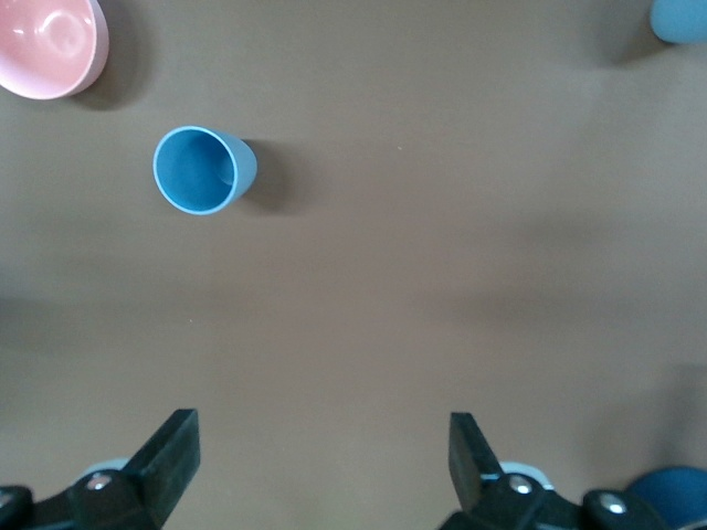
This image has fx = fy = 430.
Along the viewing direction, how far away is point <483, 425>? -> 0.563 m
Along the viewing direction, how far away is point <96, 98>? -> 0.475 m
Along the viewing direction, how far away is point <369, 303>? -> 0.524 m
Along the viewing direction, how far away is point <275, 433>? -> 0.590 m
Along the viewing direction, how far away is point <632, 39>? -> 0.422 m
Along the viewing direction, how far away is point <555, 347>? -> 0.524 m
